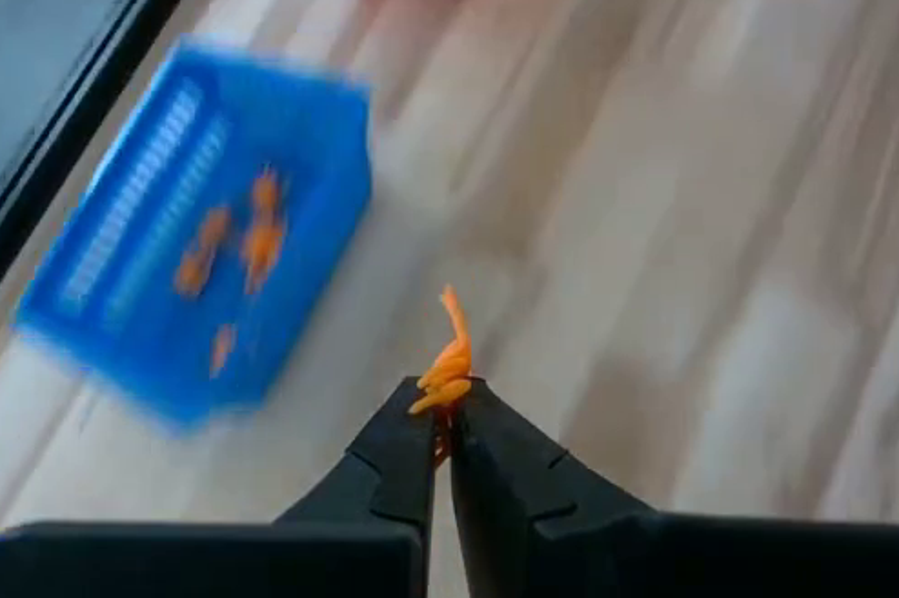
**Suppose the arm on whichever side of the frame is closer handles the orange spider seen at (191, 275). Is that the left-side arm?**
yes

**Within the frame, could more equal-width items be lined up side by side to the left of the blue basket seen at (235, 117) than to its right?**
no

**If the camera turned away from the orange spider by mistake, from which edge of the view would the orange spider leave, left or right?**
left

